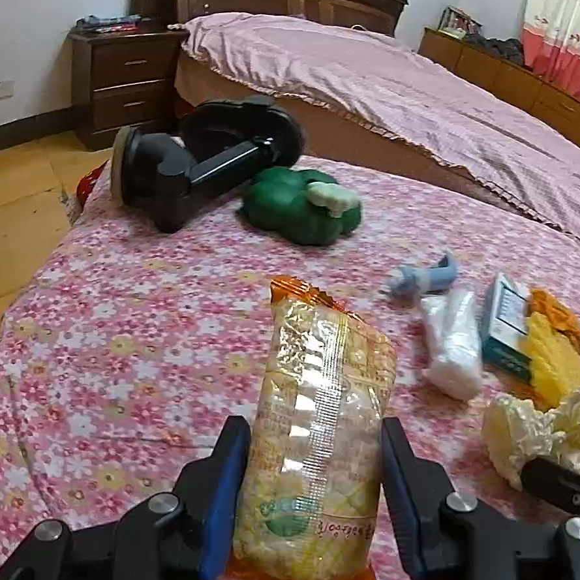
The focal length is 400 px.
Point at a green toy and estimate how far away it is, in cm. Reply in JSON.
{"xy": [304, 207], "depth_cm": 27.9}
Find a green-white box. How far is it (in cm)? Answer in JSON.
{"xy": [506, 324], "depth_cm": 24.9}
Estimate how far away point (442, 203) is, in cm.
40.1
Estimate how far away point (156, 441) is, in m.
0.162
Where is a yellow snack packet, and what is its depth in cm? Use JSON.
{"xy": [320, 435], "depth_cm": 10.3}
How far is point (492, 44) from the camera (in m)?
2.477
